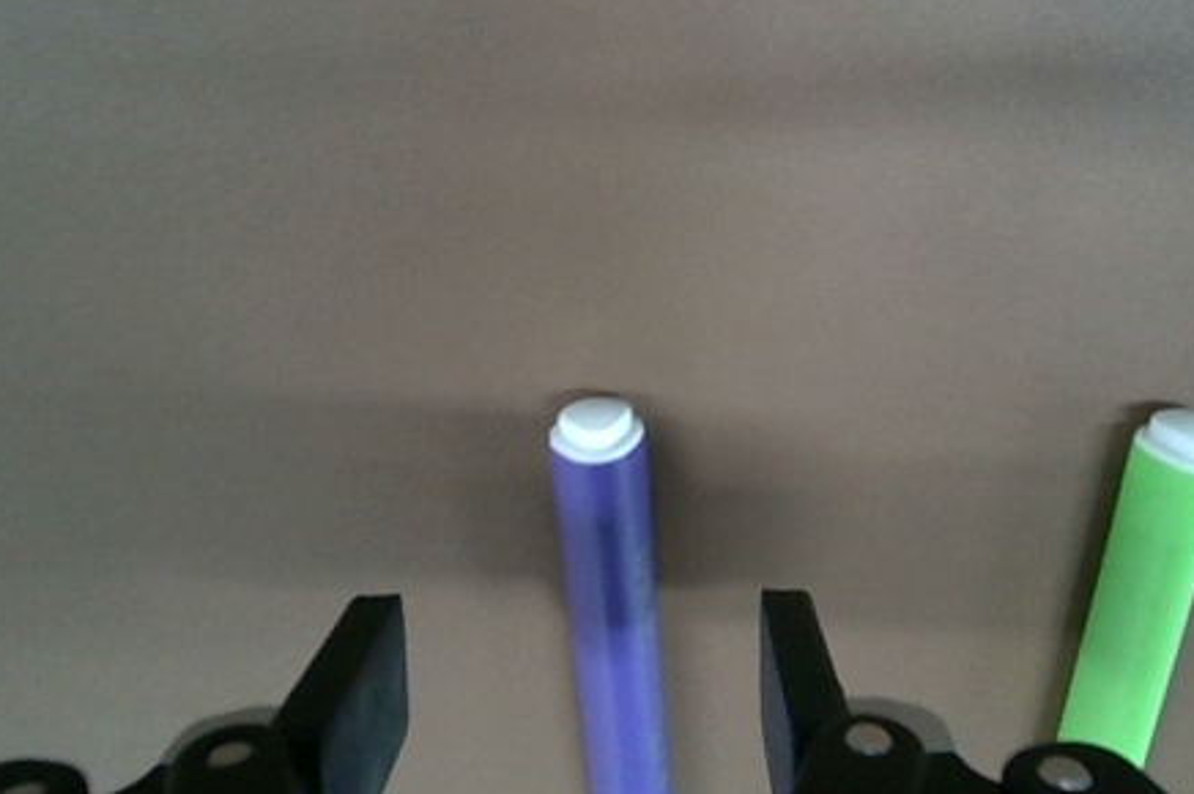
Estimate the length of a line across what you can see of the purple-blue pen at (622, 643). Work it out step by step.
Real size ≈ 1.6 cm
Opposite edges: (572, 648), (660, 640)
Size in the image = √((660 − 572)² + (648 − 640)²) = 88 px
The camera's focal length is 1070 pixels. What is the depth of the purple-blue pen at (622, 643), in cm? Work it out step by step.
Distance = focal length × real size / size in the image = 1070 × 1.6 / 88 = 19.5 cm
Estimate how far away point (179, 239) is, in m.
0.172
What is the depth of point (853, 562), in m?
0.191
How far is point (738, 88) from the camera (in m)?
0.164
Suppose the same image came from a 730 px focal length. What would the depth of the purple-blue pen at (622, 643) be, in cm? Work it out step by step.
Distance = focal length × real size / size in the image = 730 × 1.6 / 88 = 13.3 cm
